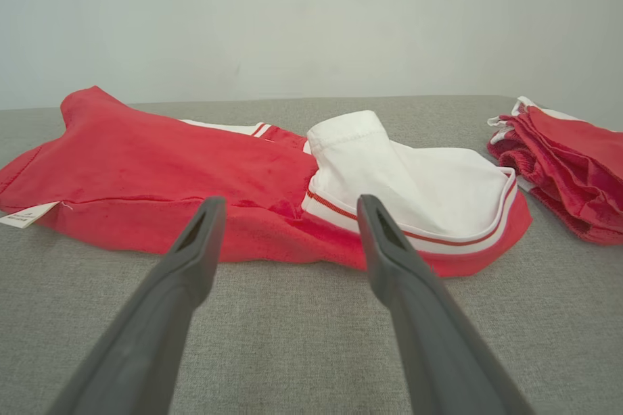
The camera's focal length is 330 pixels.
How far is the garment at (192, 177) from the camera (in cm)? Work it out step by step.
Real size ≈ 40.7 cm
Opposite edges: (12, 161), (526, 207)
Size in the image = √((526 − 12)² + (207 − 161)²) = 516 px
Depth = focal length × real size / size in the image = 330 × 40.7 / 516 = 26.0 cm
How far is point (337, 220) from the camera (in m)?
0.207
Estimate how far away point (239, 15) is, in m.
0.558
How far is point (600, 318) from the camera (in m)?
0.197
